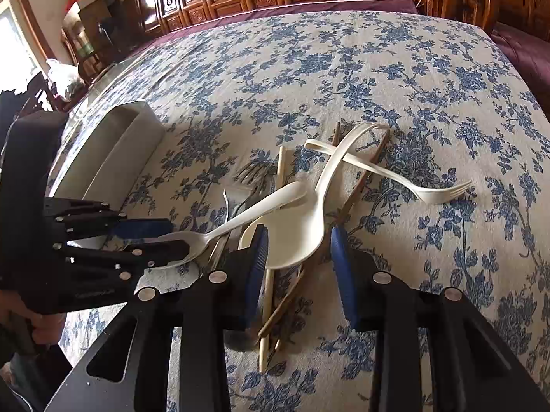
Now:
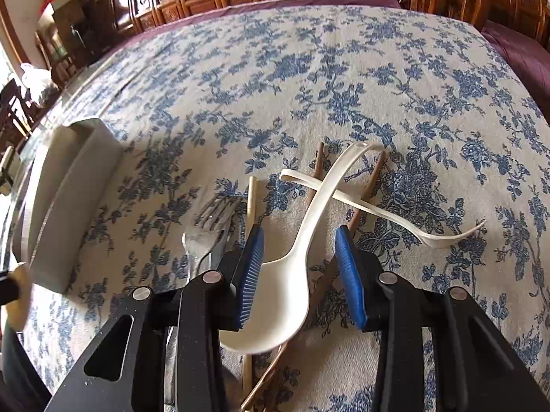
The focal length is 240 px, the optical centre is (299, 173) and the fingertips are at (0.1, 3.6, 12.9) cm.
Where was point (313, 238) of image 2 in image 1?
[328, 191]
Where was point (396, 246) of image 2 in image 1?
[396, 200]
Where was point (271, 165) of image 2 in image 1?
[297, 139]
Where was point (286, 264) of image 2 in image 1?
[305, 209]
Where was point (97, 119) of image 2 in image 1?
[144, 103]
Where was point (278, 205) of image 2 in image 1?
[302, 167]
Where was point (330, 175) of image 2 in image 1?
[341, 145]
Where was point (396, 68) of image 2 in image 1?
[405, 66]
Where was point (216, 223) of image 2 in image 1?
[251, 182]
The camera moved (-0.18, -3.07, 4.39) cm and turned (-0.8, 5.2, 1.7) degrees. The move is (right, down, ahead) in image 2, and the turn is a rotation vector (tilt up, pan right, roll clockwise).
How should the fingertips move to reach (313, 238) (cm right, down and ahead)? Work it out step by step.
Same point in image 1: (328, 191)
Lens distortion: small
With the camera's turn undone = (328, 191) rotated by (0.8, -5.2, -1.7) degrees = (307, 187)
Disparity in y = 187 - 238 = -51 px
Pixels from centre = 187 - 173 = 14 px
Depth = (focal length * move down - pixels from centre * move ahead) / disparity = (240 * (-3.07) - 14 * 4.39) / (-51) = (-736.8 - 61.46) / (-51) = -798.26 / (-51) = 15.7 cm
Right of the camera: about 0.9 cm
Down from the camera: about 4.4 cm
From the fingertips = (right, down, depth) - fingertips = (0.9, 4.4, 15.7) - (0.1, 3.6, 12.9) = (0.8, 0.8, 2.8) cm
If I closed now, would that point be between the fingertips? no
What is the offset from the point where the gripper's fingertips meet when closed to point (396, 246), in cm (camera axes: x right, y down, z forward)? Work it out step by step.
Same point in image 1: (396, 200)
Lens distortion: too large to triangulate
Depth: about 14.2 cm
Right of the camera: about 6.3 cm
Down from the camera: about 4.8 cm
From the fingertips = (right, down, depth) - fingertips = (6.3, 4.8, 14.2) - (0.1, 3.6, 12.9) = (6.2, 1.2, 1.3) cm
If I closed now, would that point be between the fingertips? no
